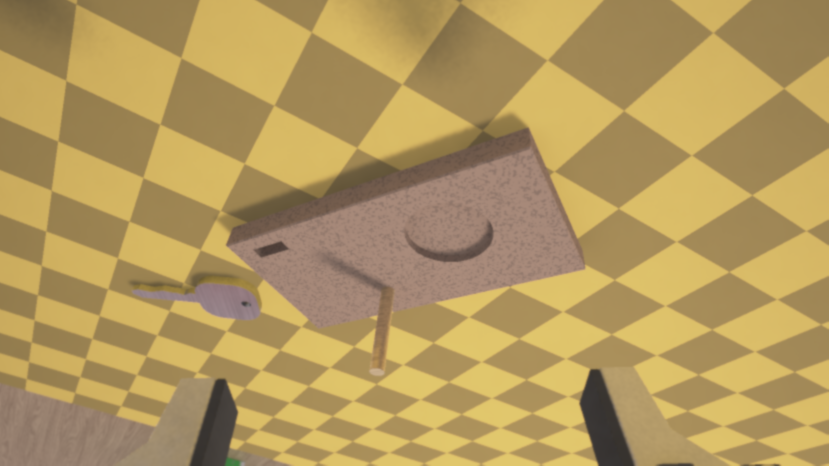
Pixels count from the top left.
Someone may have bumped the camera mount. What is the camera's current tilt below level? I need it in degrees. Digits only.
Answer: 41
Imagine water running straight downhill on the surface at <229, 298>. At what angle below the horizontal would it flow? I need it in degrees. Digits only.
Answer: 0
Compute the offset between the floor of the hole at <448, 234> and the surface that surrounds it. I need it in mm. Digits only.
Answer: 3
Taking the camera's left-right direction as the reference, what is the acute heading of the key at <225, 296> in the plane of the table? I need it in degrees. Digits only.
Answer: 3
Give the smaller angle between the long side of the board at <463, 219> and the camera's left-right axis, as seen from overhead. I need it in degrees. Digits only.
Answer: 27
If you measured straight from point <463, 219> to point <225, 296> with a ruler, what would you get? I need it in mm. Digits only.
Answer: 105
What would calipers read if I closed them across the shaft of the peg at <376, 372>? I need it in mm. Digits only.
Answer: 5
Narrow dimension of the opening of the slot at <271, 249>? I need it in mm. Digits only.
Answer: 4
